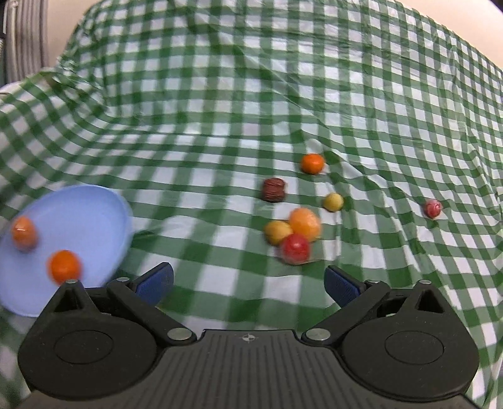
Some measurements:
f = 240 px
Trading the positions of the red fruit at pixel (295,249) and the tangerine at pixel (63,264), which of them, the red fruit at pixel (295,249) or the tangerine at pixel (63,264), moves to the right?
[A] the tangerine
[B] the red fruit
[A] the tangerine

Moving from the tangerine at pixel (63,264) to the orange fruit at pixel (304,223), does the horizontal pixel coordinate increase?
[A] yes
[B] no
[A] yes

